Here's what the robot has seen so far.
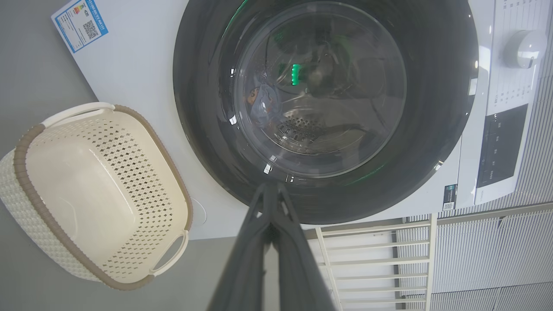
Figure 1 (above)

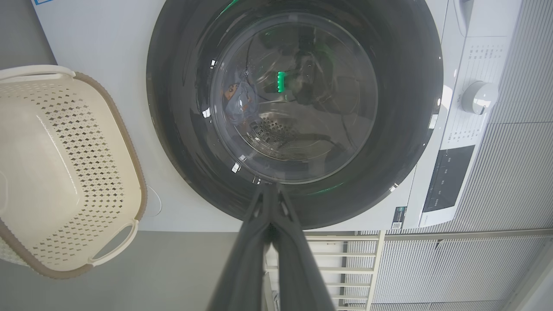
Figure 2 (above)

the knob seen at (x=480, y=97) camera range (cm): 37.3
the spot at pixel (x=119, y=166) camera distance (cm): 43.4
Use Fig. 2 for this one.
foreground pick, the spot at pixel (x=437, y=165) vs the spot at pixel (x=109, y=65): spot at pixel (x=109, y=65)
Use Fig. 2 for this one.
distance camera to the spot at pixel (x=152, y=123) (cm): 38.3
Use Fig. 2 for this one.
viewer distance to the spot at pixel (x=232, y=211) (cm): 44.5
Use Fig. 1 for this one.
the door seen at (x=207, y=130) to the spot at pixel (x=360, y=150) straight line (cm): 29.3
